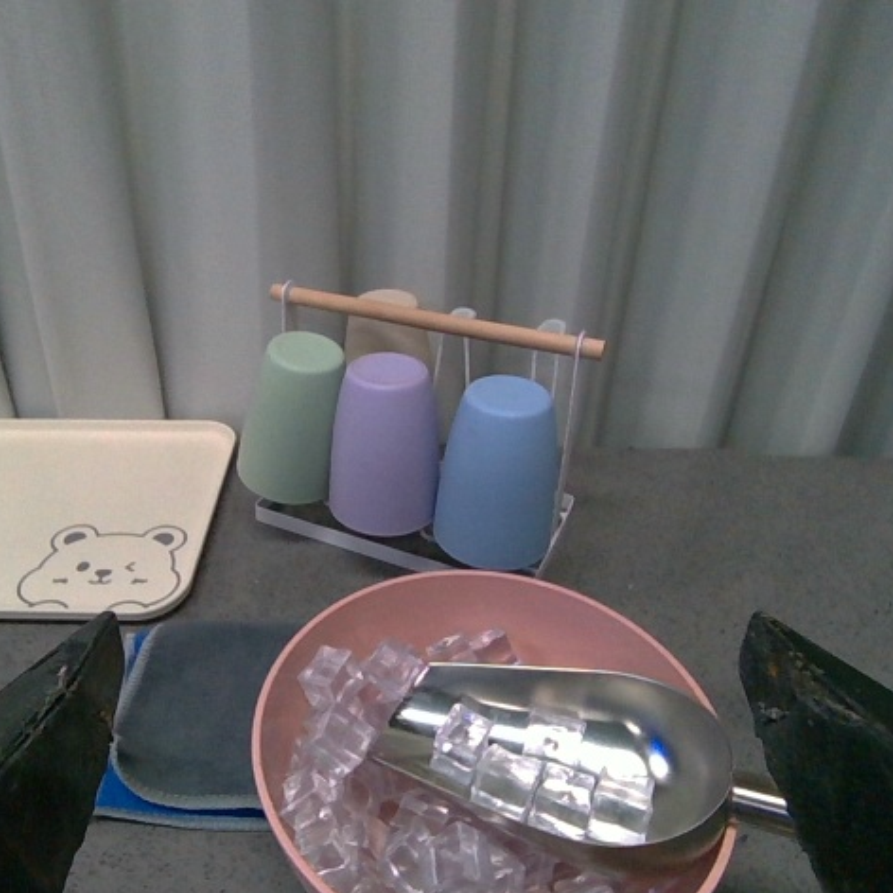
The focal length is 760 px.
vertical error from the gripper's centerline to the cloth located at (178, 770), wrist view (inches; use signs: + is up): -11
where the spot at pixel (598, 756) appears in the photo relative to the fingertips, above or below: below
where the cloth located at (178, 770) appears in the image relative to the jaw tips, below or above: below
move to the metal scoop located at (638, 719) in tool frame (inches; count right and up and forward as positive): (4, -7, 6)
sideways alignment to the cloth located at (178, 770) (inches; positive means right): -4
